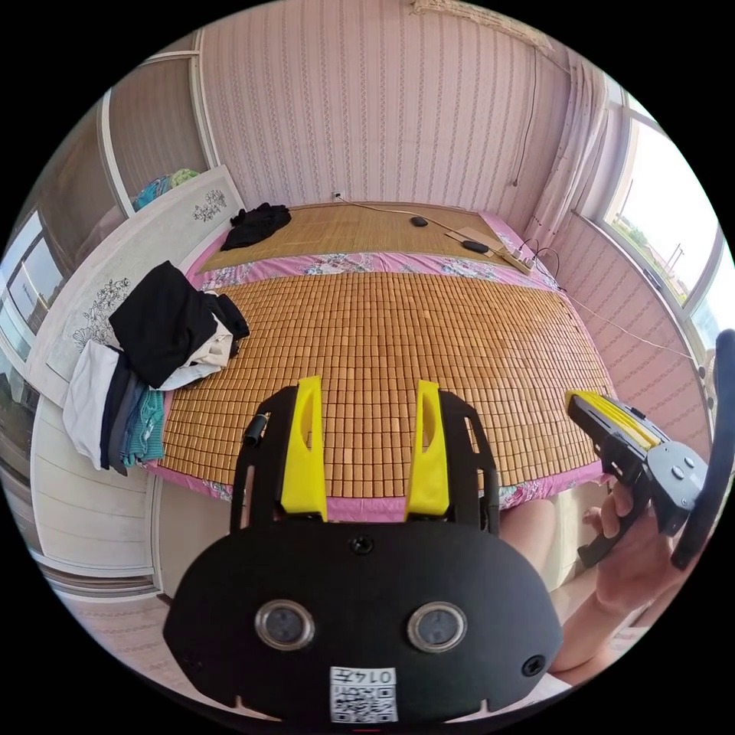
Q1. Depth of point (x=477, y=295) from the viewer in metres? Answer in JSON.
A1. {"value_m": 0.92}

Q2. How far away does point (x=308, y=290) sit from the point where this was shot in metres? Answer in JSON.
A2. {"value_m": 0.93}

Q3. Can you see whether point (x=224, y=236) or point (x=406, y=194) is farther from the camera? Answer in JSON.
A3. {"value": "point (x=406, y=194)"}

Q4. Can you tell me which is farther away, point (x=280, y=217) or point (x=383, y=305)? Answer in JSON.
A4. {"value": "point (x=280, y=217)"}

Q5. how far away is point (x=292, y=187) from the camera in this shot
Answer in metres. Answer in JSON.
A5. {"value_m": 1.44}

Q6. How much distance lies between point (x=308, y=290) and point (x=383, y=305), point to point in metres? Answer in JSON.
A6. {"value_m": 0.36}

Q7. Checking: how far is point (x=224, y=236) from point (x=406, y=194) in metres? Answer in JSON.
A7. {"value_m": 1.62}

